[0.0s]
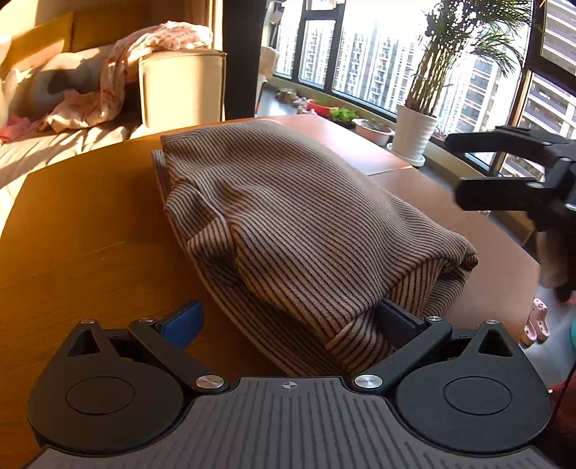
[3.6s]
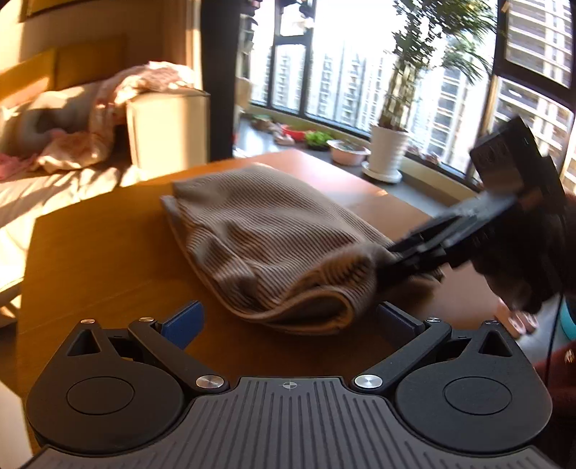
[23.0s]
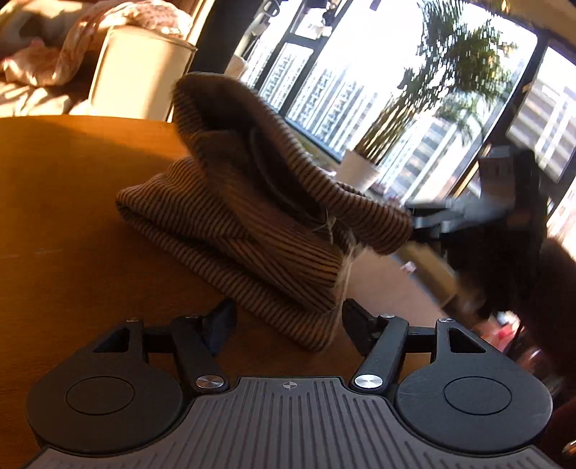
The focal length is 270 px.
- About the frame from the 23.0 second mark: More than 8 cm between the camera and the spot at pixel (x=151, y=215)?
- Yes.
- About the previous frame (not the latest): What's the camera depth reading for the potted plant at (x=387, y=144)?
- 177.1 cm.
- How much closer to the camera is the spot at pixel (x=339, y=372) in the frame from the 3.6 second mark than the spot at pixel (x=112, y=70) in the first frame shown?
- 32.7 cm.
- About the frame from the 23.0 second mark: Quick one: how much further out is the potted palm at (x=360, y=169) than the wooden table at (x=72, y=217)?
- 163.2 cm.
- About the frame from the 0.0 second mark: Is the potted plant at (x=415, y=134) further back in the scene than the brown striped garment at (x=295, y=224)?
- Yes.
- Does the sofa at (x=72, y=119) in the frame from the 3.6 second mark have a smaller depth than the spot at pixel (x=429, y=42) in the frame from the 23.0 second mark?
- Yes.
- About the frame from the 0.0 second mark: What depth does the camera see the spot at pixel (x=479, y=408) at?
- 4.1 cm.
